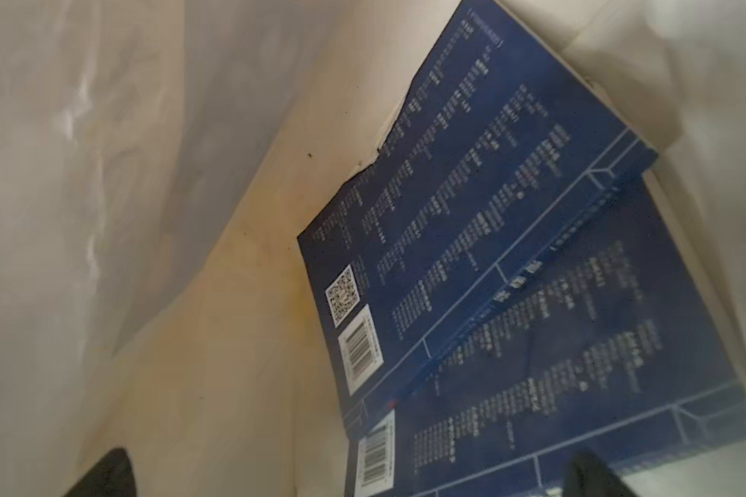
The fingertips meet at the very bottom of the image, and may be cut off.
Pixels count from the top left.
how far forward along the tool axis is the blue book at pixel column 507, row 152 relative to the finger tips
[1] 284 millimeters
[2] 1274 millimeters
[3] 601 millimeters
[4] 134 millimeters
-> 4
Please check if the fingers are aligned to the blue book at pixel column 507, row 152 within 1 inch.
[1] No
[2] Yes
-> 1
